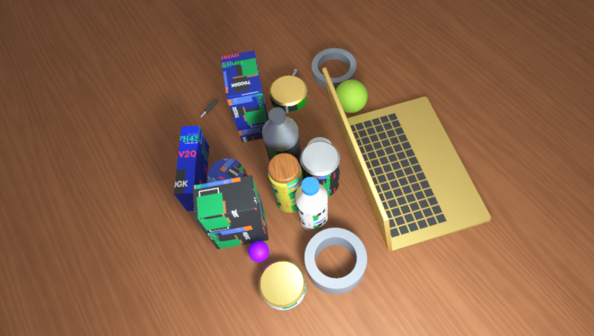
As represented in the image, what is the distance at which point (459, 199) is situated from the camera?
2.840 feet

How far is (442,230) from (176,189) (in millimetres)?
510

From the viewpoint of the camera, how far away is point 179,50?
1117 millimetres

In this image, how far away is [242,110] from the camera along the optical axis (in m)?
0.875

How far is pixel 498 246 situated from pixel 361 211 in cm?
26.2

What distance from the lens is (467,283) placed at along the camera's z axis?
0.803 meters

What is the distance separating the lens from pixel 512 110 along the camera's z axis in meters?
0.965

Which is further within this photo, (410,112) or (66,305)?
(410,112)

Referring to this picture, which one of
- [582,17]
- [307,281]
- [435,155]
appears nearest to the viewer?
[307,281]

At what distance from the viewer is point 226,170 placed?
82.3 cm

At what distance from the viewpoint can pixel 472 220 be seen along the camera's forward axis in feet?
2.769

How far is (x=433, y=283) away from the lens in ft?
2.649

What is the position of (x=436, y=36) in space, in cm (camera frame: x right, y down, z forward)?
(33.8, -32.0, 107.7)

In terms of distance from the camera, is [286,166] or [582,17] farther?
[582,17]

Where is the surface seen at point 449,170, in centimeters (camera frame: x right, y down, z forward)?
(30.8, 0.5, 89.6)

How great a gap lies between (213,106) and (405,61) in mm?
462

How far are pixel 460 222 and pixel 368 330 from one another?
0.878ft

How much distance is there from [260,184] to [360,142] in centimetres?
22.8

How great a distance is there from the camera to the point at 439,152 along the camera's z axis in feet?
3.009

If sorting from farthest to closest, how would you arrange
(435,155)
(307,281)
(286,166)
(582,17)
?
(582,17), (435,155), (307,281), (286,166)

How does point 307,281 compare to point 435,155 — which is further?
point 435,155

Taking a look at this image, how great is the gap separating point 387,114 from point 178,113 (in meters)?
0.474

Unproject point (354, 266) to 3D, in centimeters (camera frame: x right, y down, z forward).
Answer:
(10.7, 18.5, 83.2)
